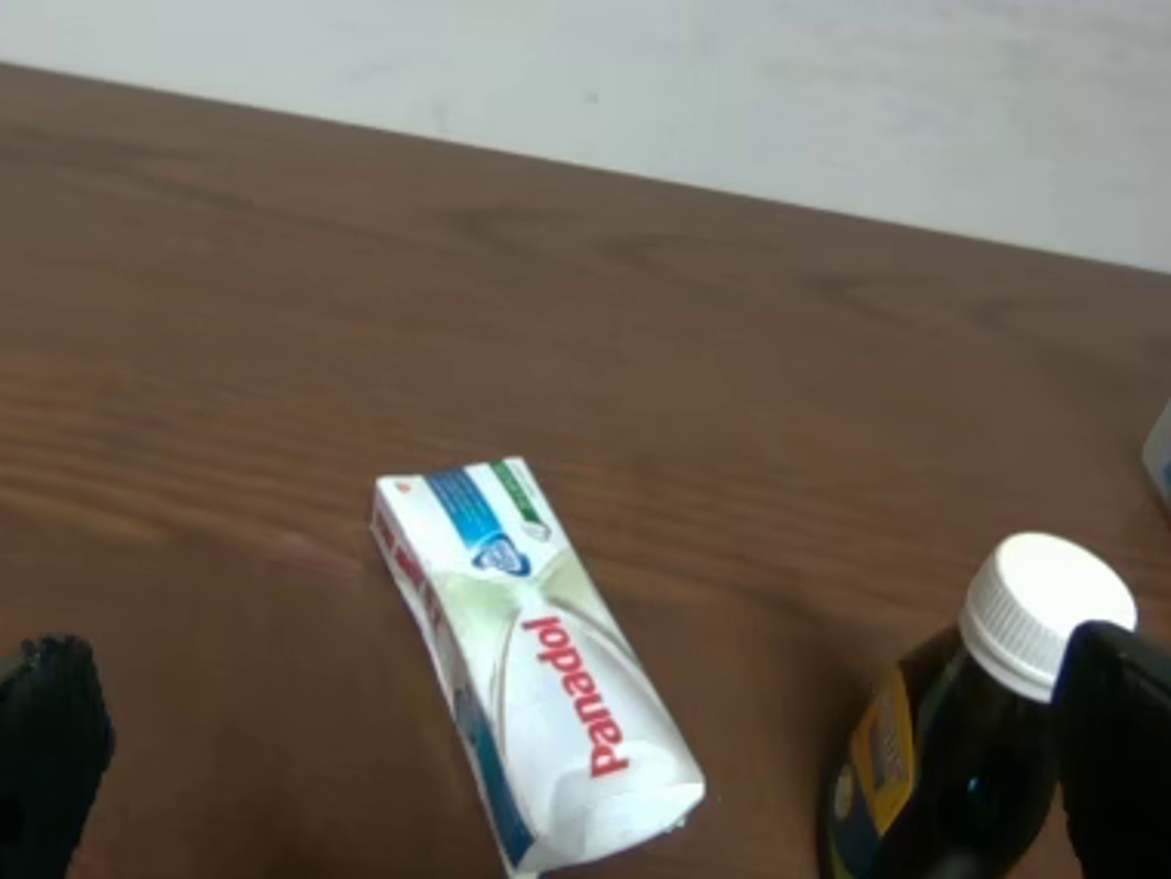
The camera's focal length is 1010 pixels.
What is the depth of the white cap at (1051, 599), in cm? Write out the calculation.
Actual span ~ 3.5 cm
Edge pixels: (984, 667), (1095, 556)
Span in pixels = sqrt((1095 - 984)**2 + (667 - 556)**2) = 157 px
Distance from the camera = focal length * actual span / span in pixels = 1010 * 3.5 / 157 = 22.5 cm
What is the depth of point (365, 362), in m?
0.42
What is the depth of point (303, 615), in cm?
30.5
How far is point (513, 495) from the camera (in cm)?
31.5
